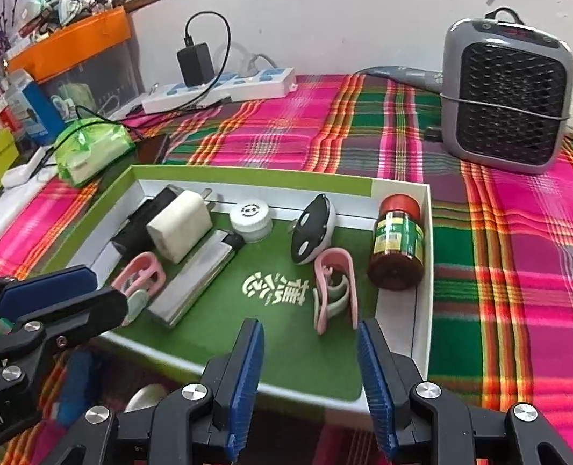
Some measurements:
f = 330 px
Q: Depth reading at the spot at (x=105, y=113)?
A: ~22.4in.
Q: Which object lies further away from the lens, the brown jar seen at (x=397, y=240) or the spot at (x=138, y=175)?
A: The spot at (x=138, y=175).
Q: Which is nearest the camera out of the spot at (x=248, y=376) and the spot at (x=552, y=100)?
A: The spot at (x=248, y=376).
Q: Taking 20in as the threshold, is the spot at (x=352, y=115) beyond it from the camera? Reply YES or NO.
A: NO.
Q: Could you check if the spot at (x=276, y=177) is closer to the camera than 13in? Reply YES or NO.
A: YES.
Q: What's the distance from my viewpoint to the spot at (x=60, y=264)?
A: ~7.9in.
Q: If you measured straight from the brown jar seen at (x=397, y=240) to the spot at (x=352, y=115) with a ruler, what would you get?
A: ~9.6in.
